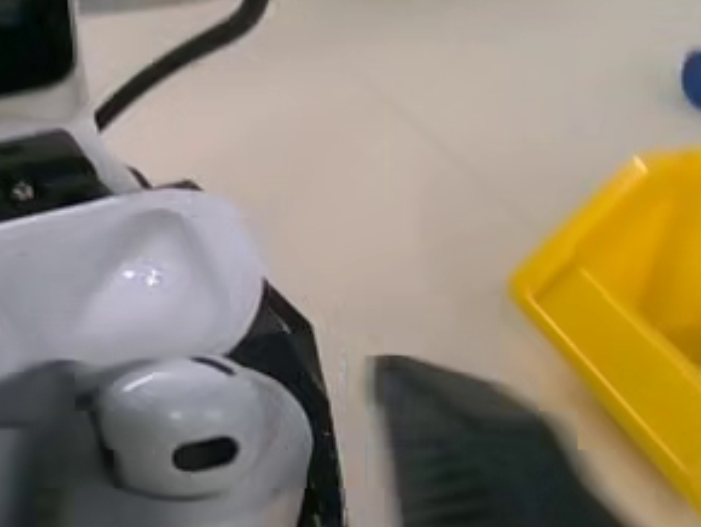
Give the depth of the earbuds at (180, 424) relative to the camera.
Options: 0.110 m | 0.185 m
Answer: 0.110 m
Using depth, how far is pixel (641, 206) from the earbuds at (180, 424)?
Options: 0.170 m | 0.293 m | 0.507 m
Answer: 0.293 m
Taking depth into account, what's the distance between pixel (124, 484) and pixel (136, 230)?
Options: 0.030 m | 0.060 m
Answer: 0.030 m
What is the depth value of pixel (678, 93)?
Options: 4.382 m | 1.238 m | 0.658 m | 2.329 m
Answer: 0.658 m
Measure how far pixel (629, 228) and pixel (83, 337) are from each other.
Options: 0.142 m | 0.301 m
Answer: 0.301 m
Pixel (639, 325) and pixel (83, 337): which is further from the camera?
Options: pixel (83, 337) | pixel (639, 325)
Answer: pixel (639, 325)
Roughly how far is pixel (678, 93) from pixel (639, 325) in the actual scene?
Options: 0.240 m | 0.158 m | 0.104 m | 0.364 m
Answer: 0.364 m
